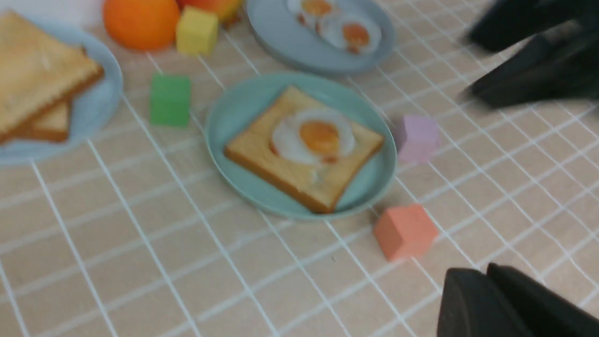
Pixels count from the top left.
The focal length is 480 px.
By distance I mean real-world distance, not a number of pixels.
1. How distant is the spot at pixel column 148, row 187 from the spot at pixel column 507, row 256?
13 inches.
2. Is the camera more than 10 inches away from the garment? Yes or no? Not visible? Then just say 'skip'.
skip
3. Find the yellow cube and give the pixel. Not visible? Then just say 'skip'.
column 196, row 31
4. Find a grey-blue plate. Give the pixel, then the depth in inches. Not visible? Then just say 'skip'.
column 276, row 34, 23 inches
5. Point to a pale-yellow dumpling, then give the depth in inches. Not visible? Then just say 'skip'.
skip
